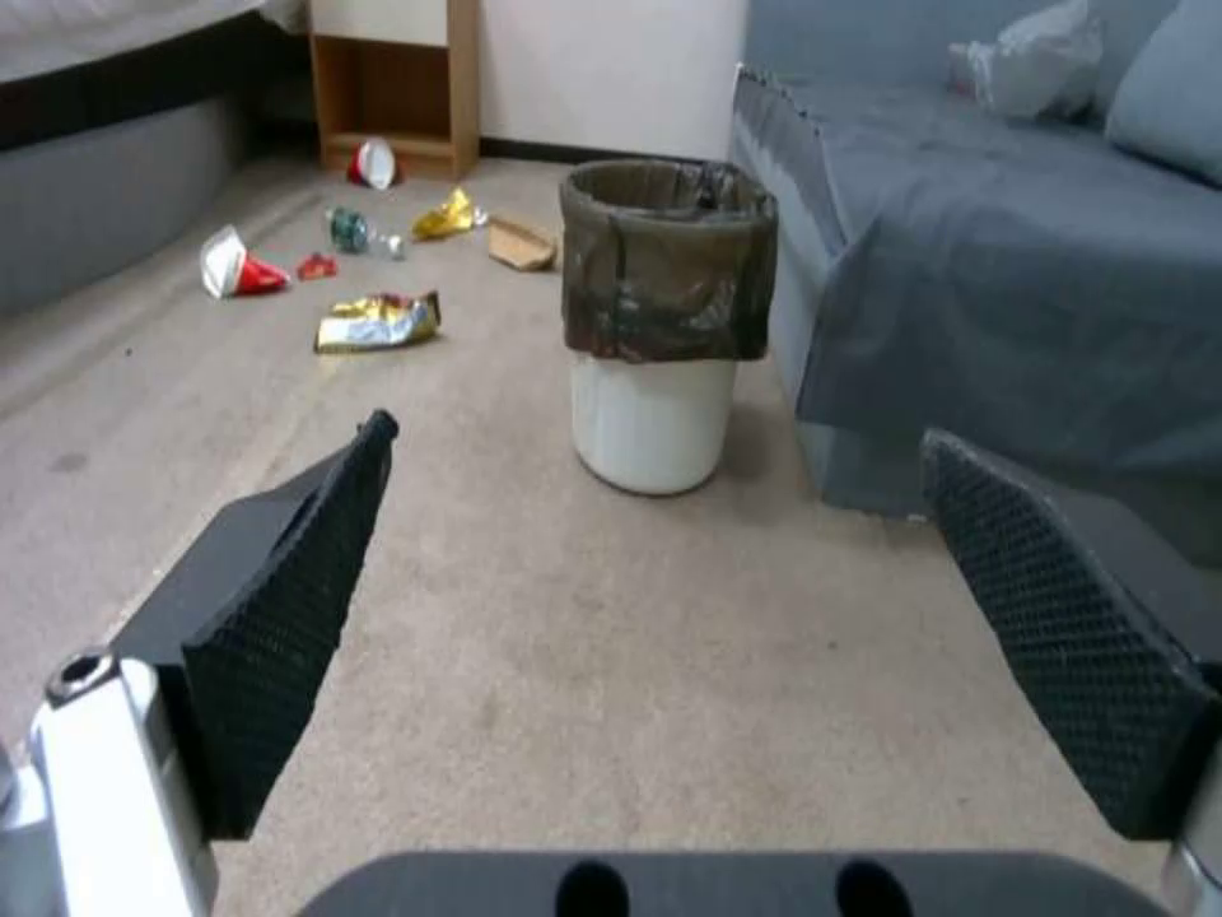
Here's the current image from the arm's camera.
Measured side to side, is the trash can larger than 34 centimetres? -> No
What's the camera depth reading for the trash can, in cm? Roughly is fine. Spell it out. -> Sixty-one centimetres
